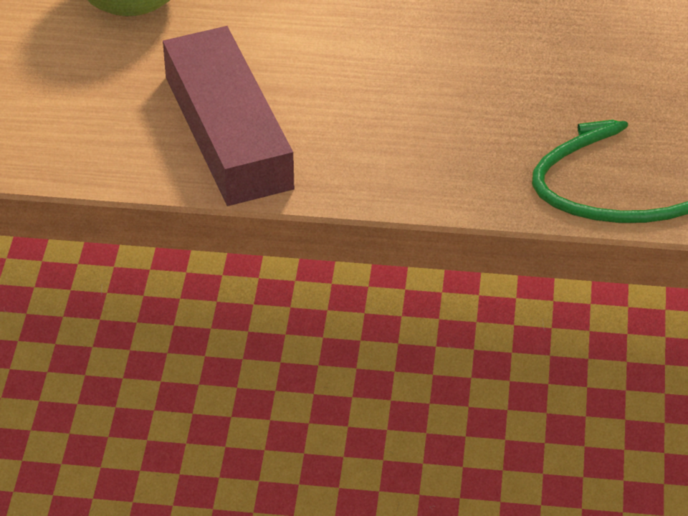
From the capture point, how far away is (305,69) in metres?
1.092

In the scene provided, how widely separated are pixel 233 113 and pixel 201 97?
20 mm

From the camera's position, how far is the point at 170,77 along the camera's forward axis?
1074 millimetres

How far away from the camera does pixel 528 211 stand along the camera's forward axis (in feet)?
3.336

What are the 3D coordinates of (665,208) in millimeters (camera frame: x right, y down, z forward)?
(153, -23, 1009)

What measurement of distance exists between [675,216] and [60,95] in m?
0.316

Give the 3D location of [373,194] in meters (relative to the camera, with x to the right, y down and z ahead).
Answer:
(0.014, -0.031, 1.026)

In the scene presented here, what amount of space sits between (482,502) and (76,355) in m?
0.378

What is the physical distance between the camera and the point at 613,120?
3.459 feet

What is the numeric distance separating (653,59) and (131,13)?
0.272 meters

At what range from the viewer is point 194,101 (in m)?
1.038

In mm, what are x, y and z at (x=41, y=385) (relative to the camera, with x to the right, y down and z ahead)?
(-256, 108, 1801)

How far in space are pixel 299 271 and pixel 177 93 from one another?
834mm

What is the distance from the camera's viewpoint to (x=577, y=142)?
1043 mm

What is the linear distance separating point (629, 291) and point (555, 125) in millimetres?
834

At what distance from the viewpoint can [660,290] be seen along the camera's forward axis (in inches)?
73.90

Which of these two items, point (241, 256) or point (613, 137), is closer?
point (613, 137)

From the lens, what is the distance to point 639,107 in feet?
3.511

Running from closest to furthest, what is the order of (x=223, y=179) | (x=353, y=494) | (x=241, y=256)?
(x=223, y=179)
(x=353, y=494)
(x=241, y=256)

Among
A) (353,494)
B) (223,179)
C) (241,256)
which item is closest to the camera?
(223,179)

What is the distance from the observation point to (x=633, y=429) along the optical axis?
1763 mm

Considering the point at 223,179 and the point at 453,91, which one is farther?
the point at 453,91
